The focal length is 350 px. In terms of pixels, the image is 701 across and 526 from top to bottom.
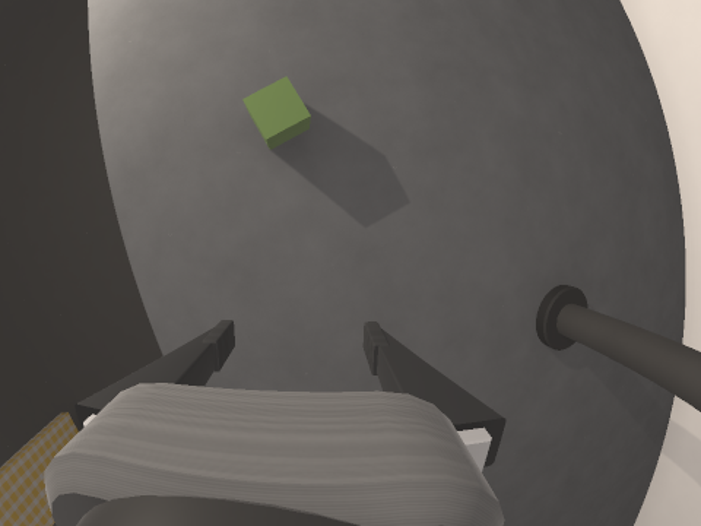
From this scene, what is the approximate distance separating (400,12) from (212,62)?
236 millimetres

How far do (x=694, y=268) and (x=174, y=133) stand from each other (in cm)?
91.5

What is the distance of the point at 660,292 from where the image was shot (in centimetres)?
47.0

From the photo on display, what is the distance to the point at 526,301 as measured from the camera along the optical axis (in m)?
0.416

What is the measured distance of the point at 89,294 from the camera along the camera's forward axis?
101.8cm

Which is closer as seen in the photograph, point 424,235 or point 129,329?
point 424,235

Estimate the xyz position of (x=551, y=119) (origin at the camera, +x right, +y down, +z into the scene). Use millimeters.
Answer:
(279, -195, 394)

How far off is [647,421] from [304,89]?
913 millimetres

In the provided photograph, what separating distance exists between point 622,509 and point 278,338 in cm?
103.5

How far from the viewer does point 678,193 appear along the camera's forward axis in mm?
457

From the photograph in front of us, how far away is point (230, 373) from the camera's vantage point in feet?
1.211

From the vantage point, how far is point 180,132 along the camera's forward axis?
1.083 feet

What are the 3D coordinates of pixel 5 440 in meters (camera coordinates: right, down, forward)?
(-1.802, 0.959, 0.989)

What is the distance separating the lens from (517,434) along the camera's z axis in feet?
1.457

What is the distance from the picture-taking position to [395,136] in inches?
14.42

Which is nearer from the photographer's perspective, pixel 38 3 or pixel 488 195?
pixel 488 195
